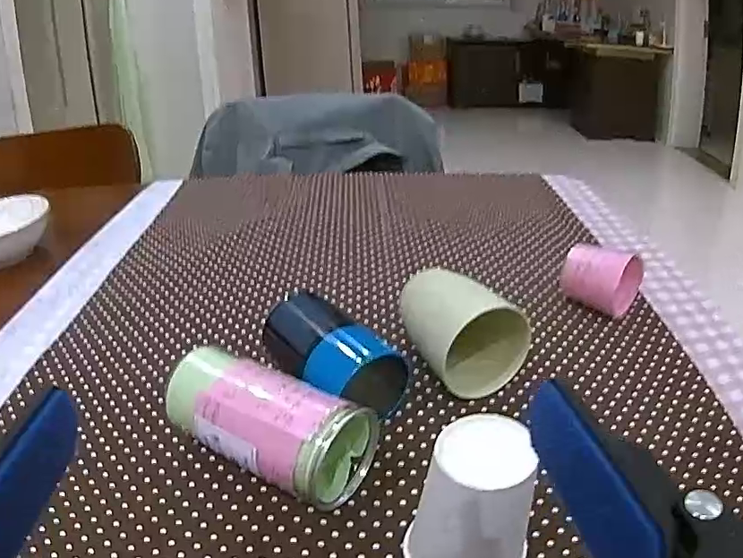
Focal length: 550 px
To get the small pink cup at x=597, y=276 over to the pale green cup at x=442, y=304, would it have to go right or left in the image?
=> left
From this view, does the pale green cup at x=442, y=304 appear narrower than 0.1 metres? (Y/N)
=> Y
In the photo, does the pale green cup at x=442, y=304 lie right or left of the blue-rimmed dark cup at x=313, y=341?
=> right
